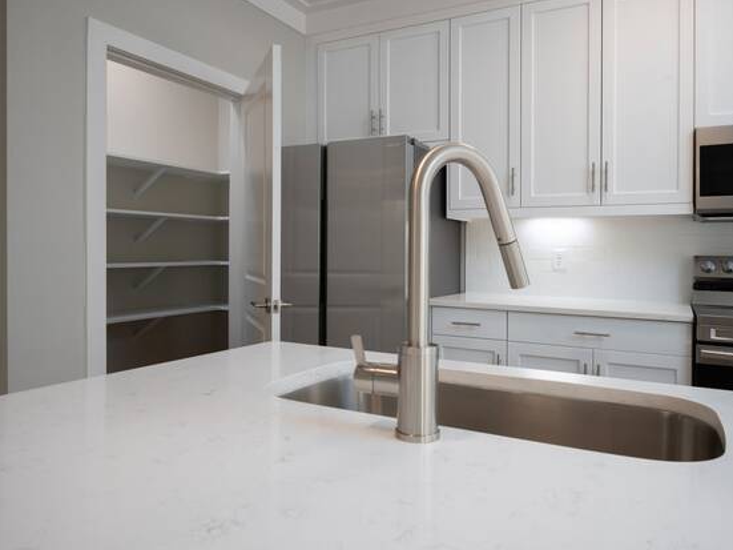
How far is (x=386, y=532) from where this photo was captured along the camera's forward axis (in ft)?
1.63

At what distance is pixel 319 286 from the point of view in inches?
113

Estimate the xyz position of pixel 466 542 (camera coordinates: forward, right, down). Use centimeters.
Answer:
(48, 9, 23)

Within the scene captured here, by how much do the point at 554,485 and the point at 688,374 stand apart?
6.49 feet

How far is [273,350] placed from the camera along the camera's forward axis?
136 centimetres

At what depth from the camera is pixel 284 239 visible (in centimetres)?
296

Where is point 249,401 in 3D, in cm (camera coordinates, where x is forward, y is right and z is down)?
(92, -20, 21)

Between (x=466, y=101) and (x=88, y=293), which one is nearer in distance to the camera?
(x=88, y=293)

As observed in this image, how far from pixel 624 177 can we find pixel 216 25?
6.90 feet

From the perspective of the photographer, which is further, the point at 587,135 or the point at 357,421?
the point at 587,135

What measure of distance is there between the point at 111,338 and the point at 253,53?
204 centimetres

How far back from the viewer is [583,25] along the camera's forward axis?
2.65 m

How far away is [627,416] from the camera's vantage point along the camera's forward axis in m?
0.99

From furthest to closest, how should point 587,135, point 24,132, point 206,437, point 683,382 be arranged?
point 587,135 > point 683,382 > point 24,132 > point 206,437

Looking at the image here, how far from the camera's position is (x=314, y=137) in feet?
11.2

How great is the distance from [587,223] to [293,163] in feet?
5.30

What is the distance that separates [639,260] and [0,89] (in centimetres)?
288

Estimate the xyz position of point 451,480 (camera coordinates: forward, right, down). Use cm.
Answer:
(61, 9, 23)

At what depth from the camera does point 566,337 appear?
2.48 meters

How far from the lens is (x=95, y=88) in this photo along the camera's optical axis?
2.11m

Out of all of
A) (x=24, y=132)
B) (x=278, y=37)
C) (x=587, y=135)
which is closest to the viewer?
(x=24, y=132)

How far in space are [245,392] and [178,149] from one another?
345cm

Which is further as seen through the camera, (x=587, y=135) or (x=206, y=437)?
(x=587, y=135)
